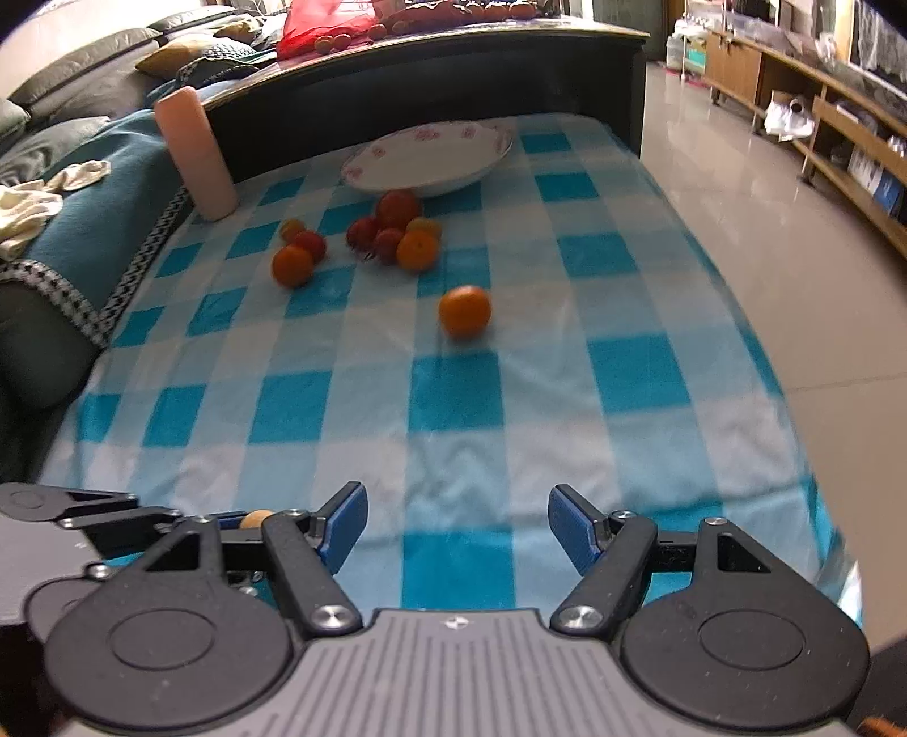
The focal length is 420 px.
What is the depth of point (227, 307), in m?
0.34
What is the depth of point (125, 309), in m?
0.37
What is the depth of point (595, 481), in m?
0.21
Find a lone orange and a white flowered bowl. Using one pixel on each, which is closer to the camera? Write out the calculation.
Lone orange: at (463, 310), depth: about 26.2 cm
White flowered bowl: at (431, 156), depth: about 43.2 cm
Compare the depths: 26.2 < 43.2
Closer to the camera: lone orange
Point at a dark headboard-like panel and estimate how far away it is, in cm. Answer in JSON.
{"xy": [431, 74], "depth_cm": 41.8}
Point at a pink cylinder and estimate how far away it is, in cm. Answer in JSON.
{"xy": [196, 153], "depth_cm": 37.8}
